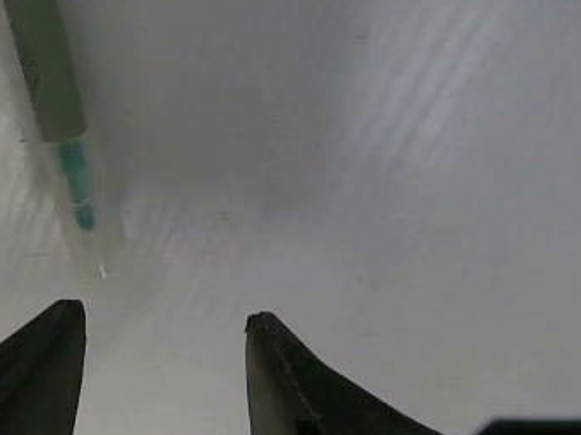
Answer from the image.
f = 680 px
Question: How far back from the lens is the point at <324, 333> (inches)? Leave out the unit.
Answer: 7.9

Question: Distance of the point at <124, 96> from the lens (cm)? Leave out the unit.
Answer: 15.6

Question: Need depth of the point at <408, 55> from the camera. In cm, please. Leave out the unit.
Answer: 16.5

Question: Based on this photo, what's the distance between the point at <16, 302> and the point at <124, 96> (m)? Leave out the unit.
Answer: 0.067

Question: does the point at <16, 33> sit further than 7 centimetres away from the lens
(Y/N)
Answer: Y

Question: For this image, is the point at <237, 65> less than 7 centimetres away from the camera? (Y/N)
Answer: N

